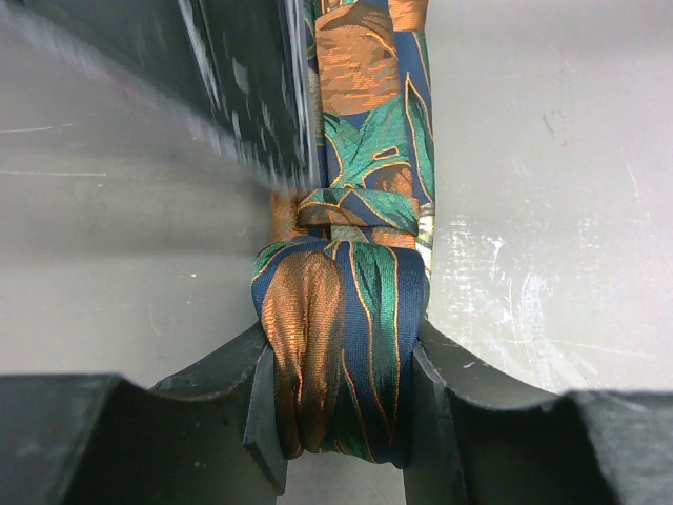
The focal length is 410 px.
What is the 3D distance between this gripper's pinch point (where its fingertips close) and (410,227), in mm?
37

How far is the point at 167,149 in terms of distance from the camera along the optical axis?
168 millimetres

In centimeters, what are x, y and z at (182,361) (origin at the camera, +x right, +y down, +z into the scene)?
(-5.8, 4.0, 15.0)

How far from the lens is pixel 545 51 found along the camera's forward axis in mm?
185

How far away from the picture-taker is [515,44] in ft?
0.609

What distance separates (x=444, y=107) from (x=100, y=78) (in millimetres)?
148

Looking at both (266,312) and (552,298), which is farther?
(552,298)

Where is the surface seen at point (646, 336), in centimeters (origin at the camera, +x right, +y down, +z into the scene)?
(11.9, 3.2, 15.8)

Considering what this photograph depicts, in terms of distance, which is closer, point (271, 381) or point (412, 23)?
point (271, 381)

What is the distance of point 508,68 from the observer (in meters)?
0.182

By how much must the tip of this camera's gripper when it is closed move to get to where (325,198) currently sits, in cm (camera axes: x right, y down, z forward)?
(-0.7, -3.9, 0.2)

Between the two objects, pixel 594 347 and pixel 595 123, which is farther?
pixel 595 123

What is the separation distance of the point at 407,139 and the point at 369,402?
9.9cm

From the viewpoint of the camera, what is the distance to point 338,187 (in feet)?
0.498

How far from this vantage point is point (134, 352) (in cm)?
14.9

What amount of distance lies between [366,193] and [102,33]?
90mm

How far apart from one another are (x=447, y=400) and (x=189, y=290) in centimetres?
11.9

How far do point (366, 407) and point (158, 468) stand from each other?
0.215ft

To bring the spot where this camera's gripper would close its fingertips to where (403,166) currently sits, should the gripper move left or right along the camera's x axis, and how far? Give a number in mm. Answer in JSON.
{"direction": "right", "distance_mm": 22}

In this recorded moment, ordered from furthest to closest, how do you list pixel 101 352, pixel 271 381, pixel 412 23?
pixel 412 23 > pixel 101 352 > pixel 271 381

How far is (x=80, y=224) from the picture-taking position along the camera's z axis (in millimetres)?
159

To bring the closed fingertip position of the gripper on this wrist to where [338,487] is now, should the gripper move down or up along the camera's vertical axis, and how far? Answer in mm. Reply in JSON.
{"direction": "down", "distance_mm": 63}

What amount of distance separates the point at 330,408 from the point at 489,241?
0.097 m

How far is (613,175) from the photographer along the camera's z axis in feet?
0.567

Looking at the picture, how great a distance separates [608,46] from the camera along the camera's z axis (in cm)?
18.8

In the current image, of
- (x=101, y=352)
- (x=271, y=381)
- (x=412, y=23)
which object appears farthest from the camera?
(x=412, y=23)

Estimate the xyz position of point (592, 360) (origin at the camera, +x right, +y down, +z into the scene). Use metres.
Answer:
(0.096, 0.041, 0.155)
